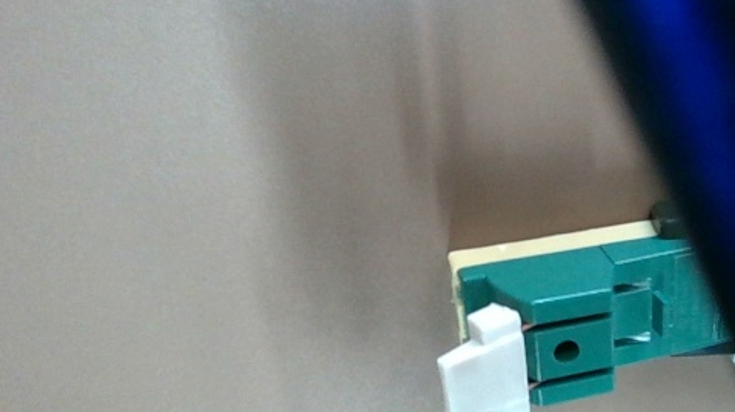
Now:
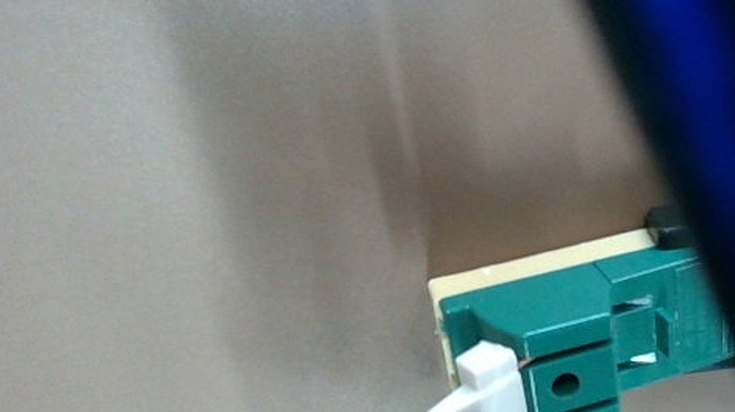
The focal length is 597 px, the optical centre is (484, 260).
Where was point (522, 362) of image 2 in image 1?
[526, 325]
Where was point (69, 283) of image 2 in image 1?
[131, 229]
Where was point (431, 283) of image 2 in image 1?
[451, 255]
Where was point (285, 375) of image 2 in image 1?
[312, 329]
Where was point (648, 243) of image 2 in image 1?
[650, 233]
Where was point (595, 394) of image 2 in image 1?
[592, 362]
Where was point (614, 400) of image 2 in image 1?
[609, 370]
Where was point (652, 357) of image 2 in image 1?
[647, 336]
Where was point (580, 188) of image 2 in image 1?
[592, 178]
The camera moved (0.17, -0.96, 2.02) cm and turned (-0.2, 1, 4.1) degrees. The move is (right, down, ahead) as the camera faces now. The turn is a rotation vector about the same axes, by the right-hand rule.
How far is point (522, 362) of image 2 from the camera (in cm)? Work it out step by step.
Same point in image 1: (526, 325)
Lens distortion: small
With the camera's turn undone = (526, 325) rotated by (0.2, -1, -4.1) degrees = (520, 320)
Shift in y = 320 - 362 = -42 px
Pixels from centre = 320 - 260 = 60 px
Depth = (focal length * move down - pixels from centre * move ahead) / shift = (597 * (-0.96) - 60 * 2.02) / (-42) = (-573.12 - 121.2) / (-42) = -694.32 / (-42) = 16.5 cm
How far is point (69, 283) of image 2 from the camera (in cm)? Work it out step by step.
Same point in image 1: (131, 229)
Lens distortion: small
With the camera's turn undone = (131, 229) rotated by (0.2, -1, -4.1) degrees = (115, 253)
Shift in x = 115 - 69 = 46 px
Pixels from centre = 115 - 484 = -369 px
Depth = (focal length * move right - pixels from centre * move ahead) / shift = (597 * 0.17 - (-369) * 2.02) / 46 = (101.49 - (-745.38)) / 46 = 846.87 / 46 = 18.4 cm
